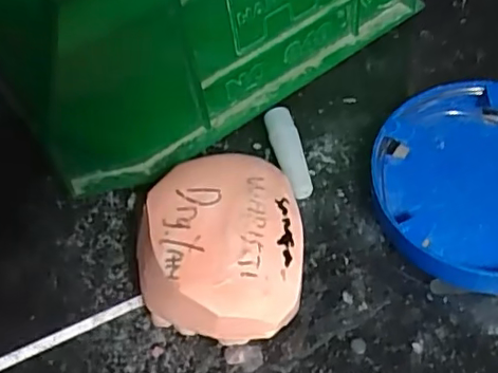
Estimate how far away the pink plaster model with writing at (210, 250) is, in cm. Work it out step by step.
Edge pixels: (224, 153), (224, 346)
True span ≈ 6.2 cm
Span in the image = 346 - 153 = 193 px
Focal length ≈ 620 px
Distance = focal length * true span / span in the image = 620 * 6.2 / 193 = 19.9 cm
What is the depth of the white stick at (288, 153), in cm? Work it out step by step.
Edge pixels: (274, 107), (302, 200)
True span ≈ 3.6 cm
Span in the image = sqrt((302 - 274)^2 + (200 - 107)^2) = 97 px
Distance = focal length * true span / span in the image = 620 * 3.6 / 97 = 23.0 cm
